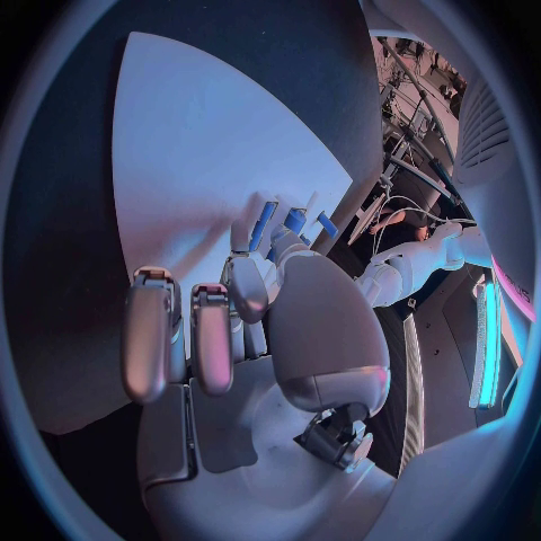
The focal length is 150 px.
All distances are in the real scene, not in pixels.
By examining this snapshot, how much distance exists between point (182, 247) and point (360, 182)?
446mm

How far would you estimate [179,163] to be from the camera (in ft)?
0.242

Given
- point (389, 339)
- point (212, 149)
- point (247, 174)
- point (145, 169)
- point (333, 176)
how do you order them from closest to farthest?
point (145, 169)
point (212, 149)
point (247, 174)
point (333, 176)
point (389, 339)

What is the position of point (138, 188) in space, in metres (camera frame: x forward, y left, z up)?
(0.064, 0.073, 0.037)

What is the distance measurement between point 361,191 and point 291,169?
16.52 inches

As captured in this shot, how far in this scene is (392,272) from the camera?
291mm

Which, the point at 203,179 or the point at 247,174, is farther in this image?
the point at 247,174

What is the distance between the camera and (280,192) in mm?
157

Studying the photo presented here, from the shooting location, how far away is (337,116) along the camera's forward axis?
13.3 centimetres

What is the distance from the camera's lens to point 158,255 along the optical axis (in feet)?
0.331

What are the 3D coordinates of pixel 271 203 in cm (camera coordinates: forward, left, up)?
(13.8, -0.4, 5.0)

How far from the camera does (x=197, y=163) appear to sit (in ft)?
0.269

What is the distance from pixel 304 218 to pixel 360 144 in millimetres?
190

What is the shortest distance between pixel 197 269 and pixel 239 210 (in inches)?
2.53

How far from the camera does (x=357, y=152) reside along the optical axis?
0.226m

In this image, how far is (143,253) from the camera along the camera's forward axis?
0.294ft

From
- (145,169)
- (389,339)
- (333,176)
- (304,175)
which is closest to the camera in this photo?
(145,169)

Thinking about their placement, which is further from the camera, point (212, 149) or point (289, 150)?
point (289, 150)

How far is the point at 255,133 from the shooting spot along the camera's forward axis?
0.308 ft

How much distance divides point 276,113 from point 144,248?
0.414 ft

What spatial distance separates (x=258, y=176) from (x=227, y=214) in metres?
0.039

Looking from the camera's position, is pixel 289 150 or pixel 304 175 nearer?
pixel 289 150

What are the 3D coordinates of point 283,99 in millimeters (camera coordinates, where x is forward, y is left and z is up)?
(87, -13, 103)
